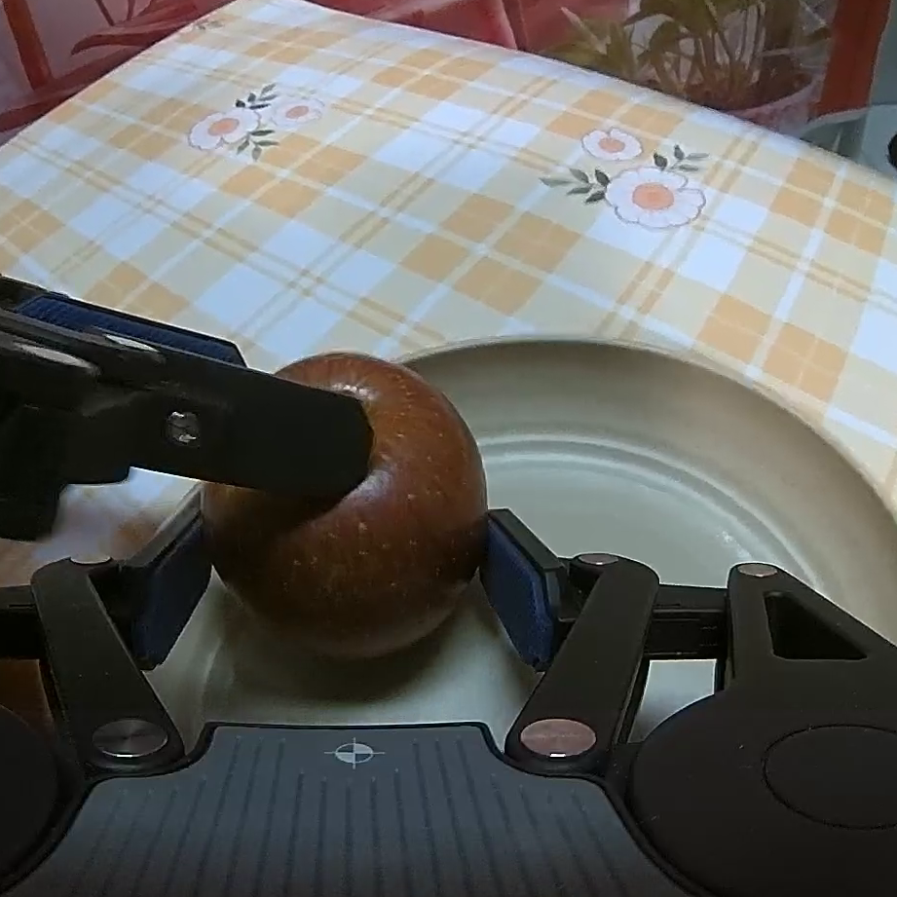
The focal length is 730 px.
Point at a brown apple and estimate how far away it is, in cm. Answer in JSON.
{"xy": [355, 577], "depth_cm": 11.9}
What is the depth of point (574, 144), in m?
0.29
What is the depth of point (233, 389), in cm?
10.6
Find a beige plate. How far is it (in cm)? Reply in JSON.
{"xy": [652, 458], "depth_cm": 17.7}
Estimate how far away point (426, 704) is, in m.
0.15
